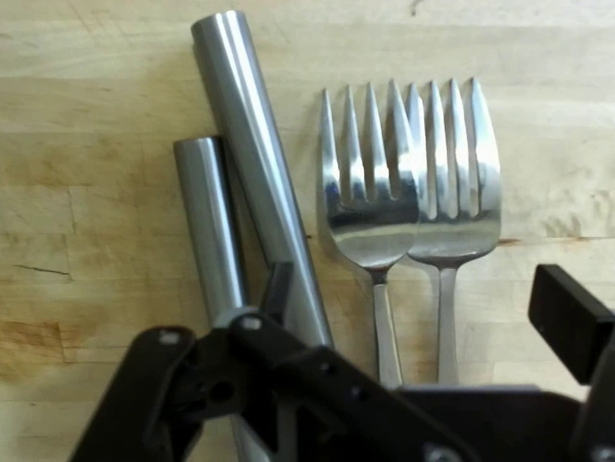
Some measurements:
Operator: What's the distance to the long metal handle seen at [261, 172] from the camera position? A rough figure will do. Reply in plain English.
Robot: The long metal handle seen at [261, 172] appears at a camera distance of 19 cm.
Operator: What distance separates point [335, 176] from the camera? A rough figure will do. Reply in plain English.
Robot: Point [335, 176] is at a depth of 21 cm.
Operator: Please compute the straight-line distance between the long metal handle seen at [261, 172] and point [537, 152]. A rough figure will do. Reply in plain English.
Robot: In the real scene, the long metal handle seen at [261, 172] and point [537, 152] are separated by 12 cm, point to point.
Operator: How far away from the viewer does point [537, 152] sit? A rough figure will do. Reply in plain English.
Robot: The z-distance from the camera to point [537, 152] is 21 cm.
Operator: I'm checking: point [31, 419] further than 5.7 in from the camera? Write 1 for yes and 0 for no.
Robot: 1
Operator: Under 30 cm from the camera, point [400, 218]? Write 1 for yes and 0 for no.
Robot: 1
